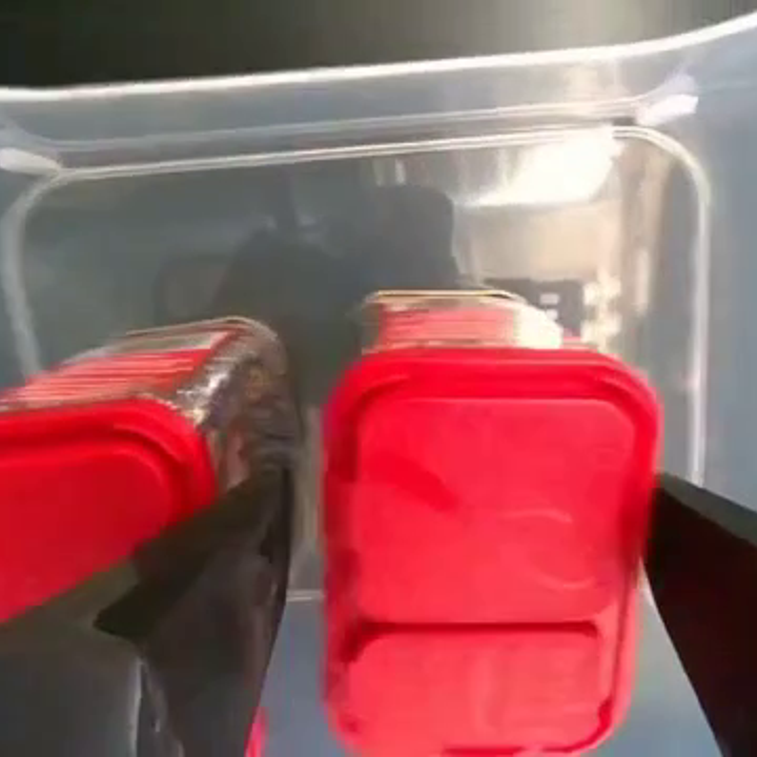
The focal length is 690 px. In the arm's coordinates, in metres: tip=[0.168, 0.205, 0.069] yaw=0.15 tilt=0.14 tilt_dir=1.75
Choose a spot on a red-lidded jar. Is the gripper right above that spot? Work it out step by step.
Red-lidded jar: at (490, 535)
Going straight down, the gripper lands at: (471, 498)
Offset right in the picture ≈ 0.001 m
Offset up in the picture ≈ 0.000 m
Picture right, in the arm's axes = (cos(yaw), sin(yaw)) = (cos(0.15), sin(0.15)) = (0.989, 0.149)
Picture up, in the arm's axes = (-sin(yaw), cos(yaw)) = (-0.149, 0.989)
Move = offset right · picture right + offset up · picture up = 0.001 · (0.989, 0.149) + 0.000 · (-0.149, 0.989) = (0.001, 0.000) m
Goal = tip + move = (0.168, 0.205) + (0.001, 0.000) = (0.169, 0.205) m
Distance to move = √(0.001² + 0.000²) = 0.001 m
Lined up (within 0.02 m)? 0.001 < 0.02, so yes
